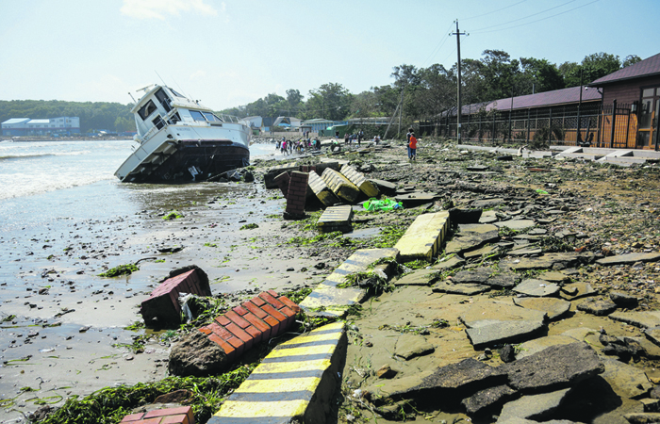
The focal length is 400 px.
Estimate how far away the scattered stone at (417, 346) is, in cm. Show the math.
Opposite edges: (395, 354), (431, 343)
Real size ≈ 26.1 cm
Apparent size = √((431 - 395)² + (354 - 343)²) = 38 px
Distance = focal length × real size / apparent size = 400 × 26.1 / 38 = 274.7 cm
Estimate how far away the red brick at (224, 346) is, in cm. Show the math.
Opposite edges: (211, 333), (234, 357)
Real size ≈ 23.4 cm
Apparent size = √((234 - 211)² + (357 - 333)²) = 33 px
Distance = focal length × real size / apparent size = 400 × 23.4 / 33 = 283.6 cm
